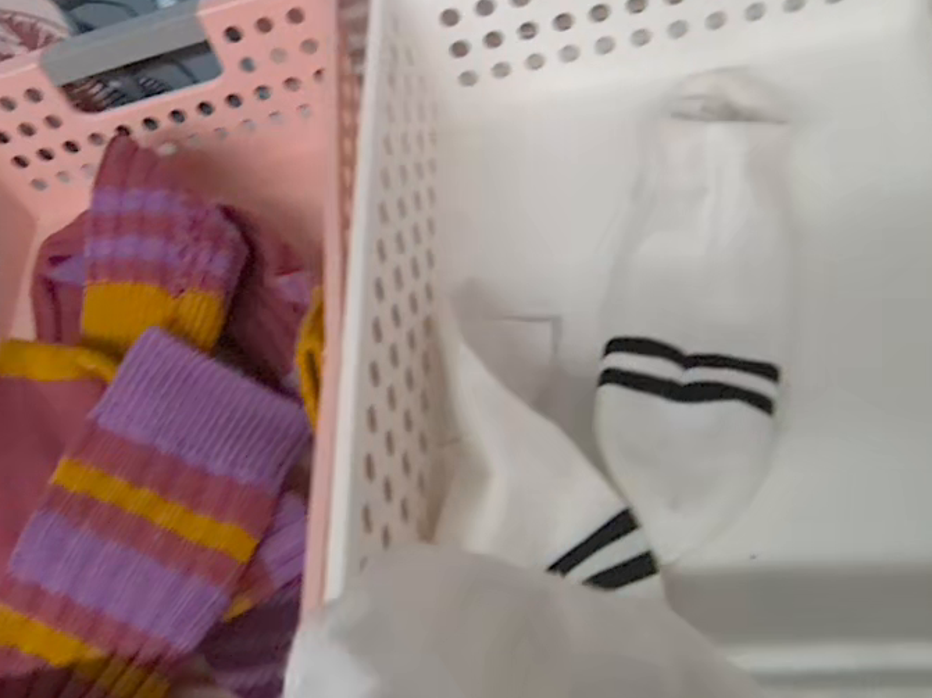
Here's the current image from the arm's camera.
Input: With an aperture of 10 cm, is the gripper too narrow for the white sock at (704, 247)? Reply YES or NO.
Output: NO
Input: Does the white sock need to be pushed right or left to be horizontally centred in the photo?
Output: left
